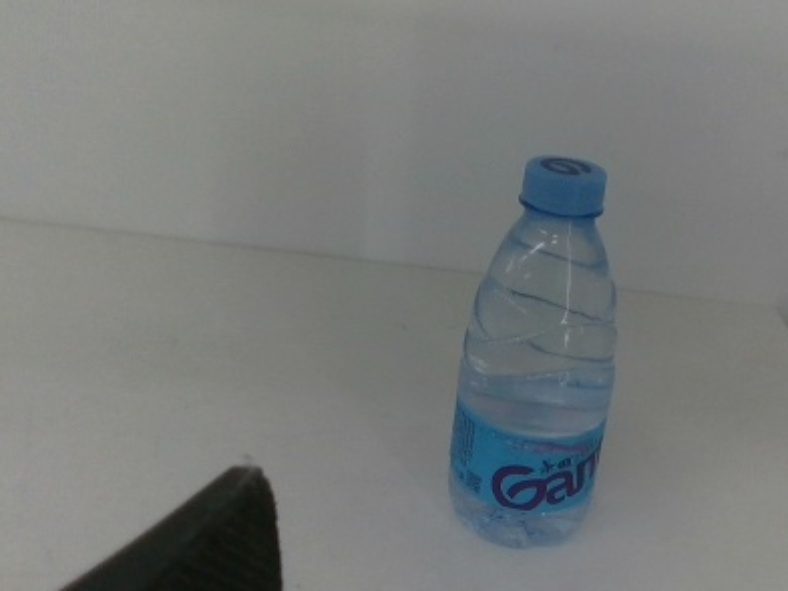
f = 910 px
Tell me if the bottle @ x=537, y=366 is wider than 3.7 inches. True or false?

false

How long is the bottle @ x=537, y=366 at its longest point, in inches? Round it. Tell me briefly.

6 inches or so.

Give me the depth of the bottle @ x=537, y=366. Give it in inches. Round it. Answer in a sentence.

I'd say 14 inches.

